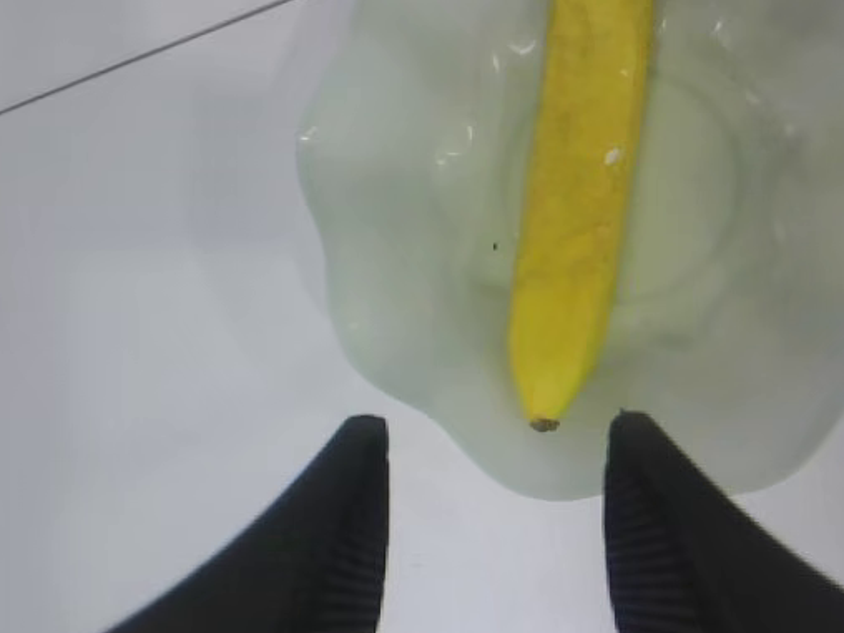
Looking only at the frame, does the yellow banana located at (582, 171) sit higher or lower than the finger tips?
Higher
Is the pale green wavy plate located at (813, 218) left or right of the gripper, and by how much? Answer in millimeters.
Right 115 millimeters
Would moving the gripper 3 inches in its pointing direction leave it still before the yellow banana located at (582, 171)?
Yes
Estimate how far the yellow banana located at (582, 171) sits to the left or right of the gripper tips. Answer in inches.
Right 1.2 inches
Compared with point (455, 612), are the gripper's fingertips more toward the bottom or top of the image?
Top
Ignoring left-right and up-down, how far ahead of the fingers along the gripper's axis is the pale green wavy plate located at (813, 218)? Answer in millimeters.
178 millimeters
